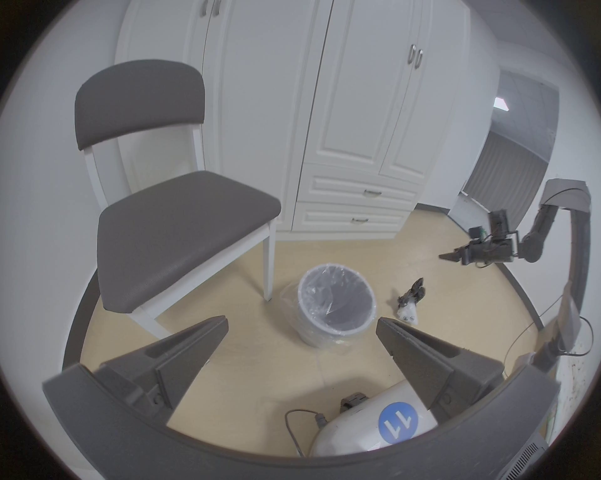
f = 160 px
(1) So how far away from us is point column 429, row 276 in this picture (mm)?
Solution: 883 mm
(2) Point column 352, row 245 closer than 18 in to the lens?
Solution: No
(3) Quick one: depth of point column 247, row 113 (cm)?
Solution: 47.2 cm
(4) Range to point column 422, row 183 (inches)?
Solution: 32.4 in
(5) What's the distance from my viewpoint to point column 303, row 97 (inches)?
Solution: 18.5 in
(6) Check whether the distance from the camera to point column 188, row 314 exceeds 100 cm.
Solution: No
